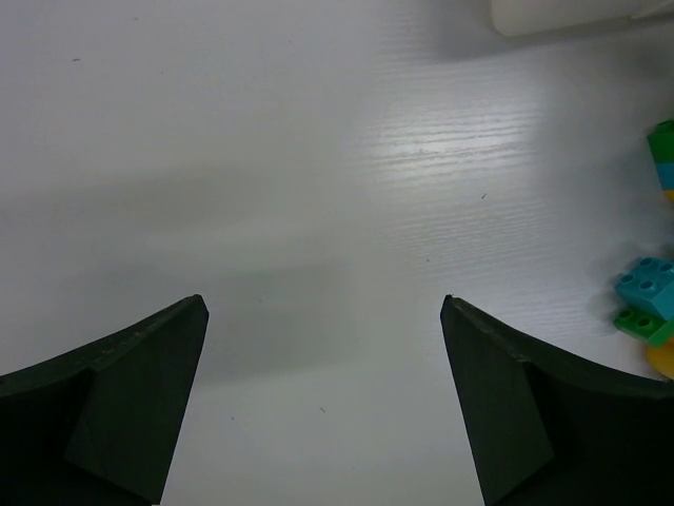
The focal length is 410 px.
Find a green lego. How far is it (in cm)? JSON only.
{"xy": [635, 322], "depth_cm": 26.8}
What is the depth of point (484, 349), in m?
0.10
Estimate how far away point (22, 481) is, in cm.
6.7
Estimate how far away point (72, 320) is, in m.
0.26
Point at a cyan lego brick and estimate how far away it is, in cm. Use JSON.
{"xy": [647, 287], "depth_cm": 26.1}
